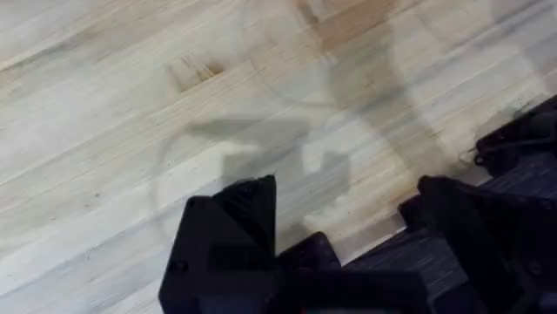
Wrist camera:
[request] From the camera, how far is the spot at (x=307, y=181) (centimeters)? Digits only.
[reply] 50.0
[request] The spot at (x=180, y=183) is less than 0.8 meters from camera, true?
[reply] Yes
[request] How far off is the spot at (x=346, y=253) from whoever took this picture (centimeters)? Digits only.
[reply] 51.4
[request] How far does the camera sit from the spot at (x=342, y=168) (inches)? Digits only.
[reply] 19.9
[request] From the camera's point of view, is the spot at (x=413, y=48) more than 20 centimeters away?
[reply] Yes
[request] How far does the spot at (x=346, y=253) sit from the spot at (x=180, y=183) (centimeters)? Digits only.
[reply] 28.5
